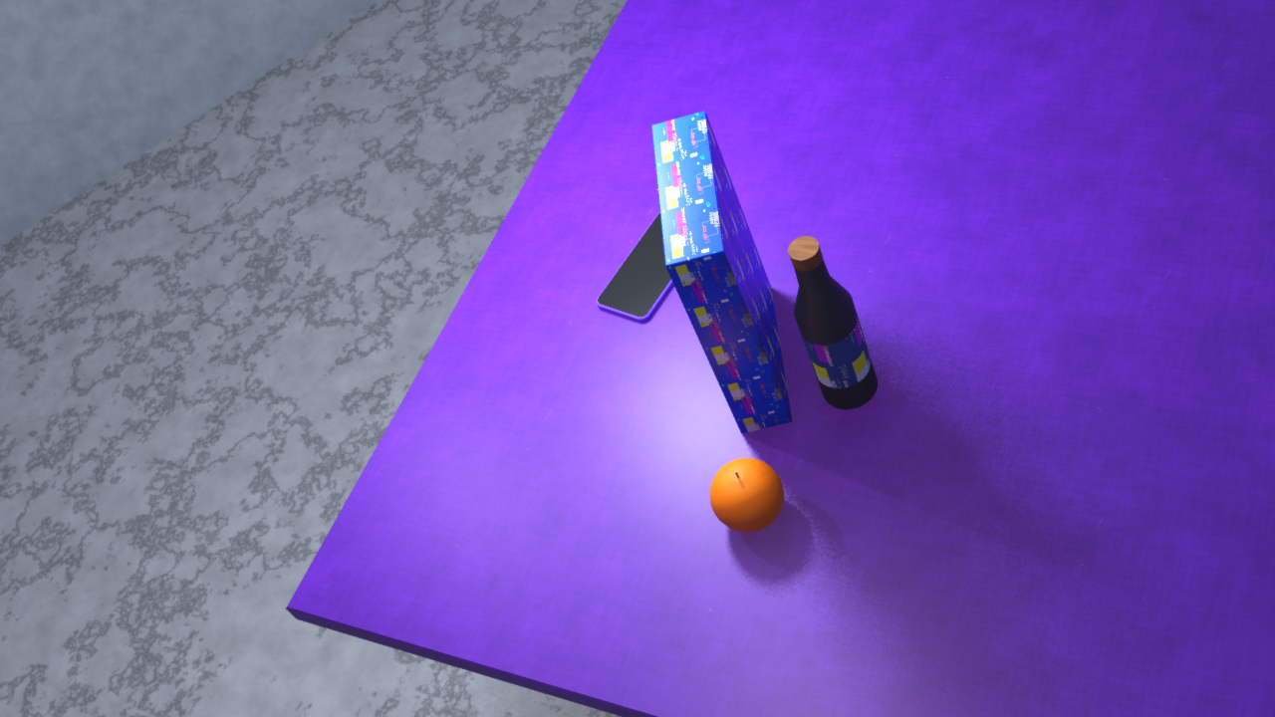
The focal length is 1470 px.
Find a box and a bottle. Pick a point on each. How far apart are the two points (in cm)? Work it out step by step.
Box: at (719, 272), depth ≈ 137.4 cm
Bottle: at (831, 330), depth ≈ 145.0 cm
Difference across the image ≈ 12.6 cm
Depth difference = 145.0 - 137.4 = 7.6 cm
Distance = sqrt(difference across the image^2 + depth difference^2) = sqrt(12.6^2 + 7.6^2) = 14.7 cm
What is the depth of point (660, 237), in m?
1.777
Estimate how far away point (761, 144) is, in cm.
183.0
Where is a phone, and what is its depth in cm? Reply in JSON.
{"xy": [639, 279], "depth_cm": 174.7}
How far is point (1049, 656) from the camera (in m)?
1.330
